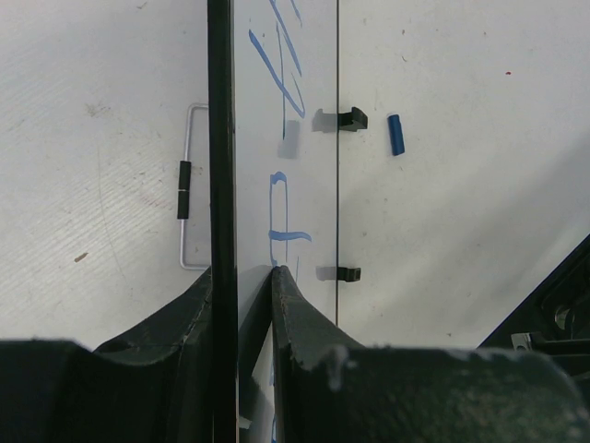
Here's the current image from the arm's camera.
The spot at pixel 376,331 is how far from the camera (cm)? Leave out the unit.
43.0
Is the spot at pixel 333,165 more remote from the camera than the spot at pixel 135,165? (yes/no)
Yes
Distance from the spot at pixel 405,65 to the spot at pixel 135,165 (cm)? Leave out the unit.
29.9
